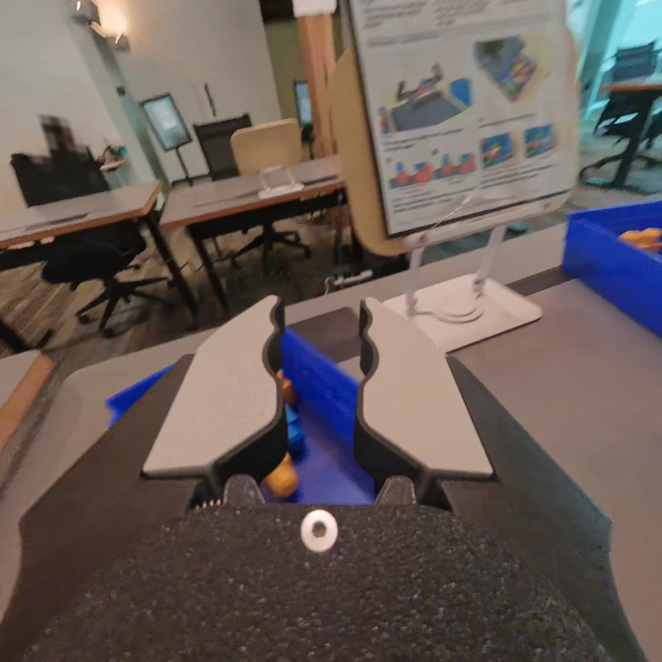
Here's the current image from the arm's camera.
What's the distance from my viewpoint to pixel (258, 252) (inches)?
It's roughly 105 in from the lens.
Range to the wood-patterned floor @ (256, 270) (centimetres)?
Roughly 238 cm.
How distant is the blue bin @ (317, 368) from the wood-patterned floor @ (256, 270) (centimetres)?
About 218 cm apart.
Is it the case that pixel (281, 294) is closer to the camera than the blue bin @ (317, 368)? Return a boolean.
False
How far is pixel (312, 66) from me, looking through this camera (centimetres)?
The depth is 208 cm.
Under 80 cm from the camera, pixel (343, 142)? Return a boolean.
True
